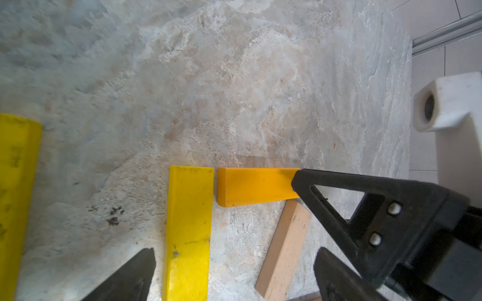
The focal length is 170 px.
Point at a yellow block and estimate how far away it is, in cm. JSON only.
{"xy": [191, 181], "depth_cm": 11.6}
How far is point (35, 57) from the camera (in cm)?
8.5
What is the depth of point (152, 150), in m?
0.11
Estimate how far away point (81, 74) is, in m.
0.10
